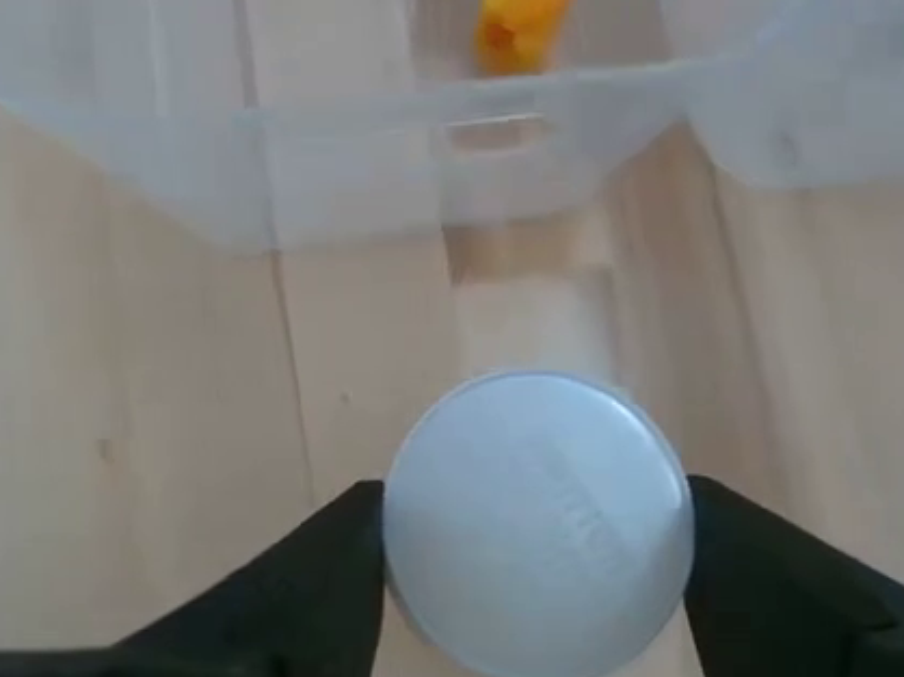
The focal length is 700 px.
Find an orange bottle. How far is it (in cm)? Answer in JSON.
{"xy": [498, 35], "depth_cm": 18.6}
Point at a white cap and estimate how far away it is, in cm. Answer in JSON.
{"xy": [537, 520], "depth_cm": 9.7}
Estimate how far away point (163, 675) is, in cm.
4.6
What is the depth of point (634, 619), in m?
0.094
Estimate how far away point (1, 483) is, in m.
0.172
